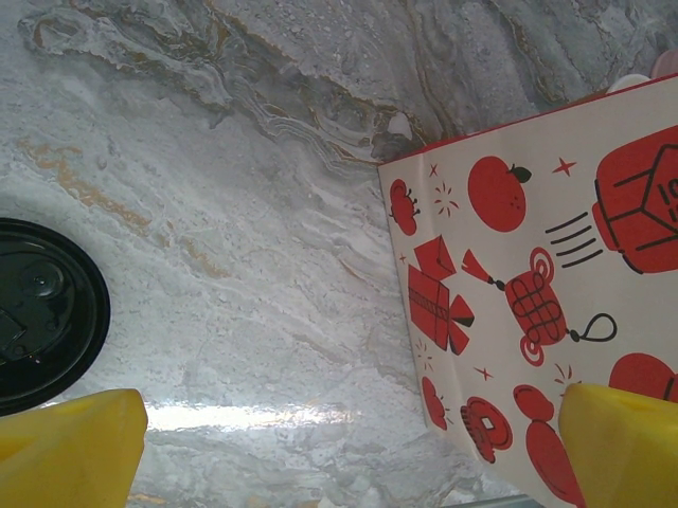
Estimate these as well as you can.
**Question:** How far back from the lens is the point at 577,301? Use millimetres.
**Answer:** 175mm.

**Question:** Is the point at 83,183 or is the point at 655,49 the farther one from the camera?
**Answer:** The point at 655,49.

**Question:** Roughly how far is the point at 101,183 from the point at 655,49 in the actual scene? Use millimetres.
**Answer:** 550mm.

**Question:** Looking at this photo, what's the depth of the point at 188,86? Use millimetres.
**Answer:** 239mm.

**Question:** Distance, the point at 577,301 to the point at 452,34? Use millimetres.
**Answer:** 244mm.

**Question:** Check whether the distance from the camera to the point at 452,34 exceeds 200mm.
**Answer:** Yes.

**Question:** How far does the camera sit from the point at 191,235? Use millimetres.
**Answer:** 244mm.

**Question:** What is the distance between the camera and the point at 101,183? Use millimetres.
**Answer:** 222mm.

